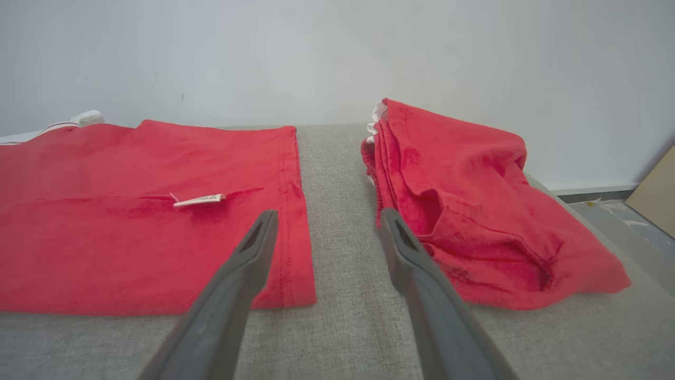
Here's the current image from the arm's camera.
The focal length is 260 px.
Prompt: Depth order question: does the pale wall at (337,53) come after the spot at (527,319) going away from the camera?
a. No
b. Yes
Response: b

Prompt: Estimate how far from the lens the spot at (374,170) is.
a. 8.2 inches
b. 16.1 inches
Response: a

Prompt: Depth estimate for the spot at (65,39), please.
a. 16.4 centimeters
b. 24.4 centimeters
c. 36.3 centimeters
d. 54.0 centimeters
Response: c

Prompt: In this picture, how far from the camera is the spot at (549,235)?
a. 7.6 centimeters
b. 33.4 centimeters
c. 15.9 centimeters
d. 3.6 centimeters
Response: c

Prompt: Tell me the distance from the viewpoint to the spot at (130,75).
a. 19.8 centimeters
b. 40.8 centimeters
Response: b

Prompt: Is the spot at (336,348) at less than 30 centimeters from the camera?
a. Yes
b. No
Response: a

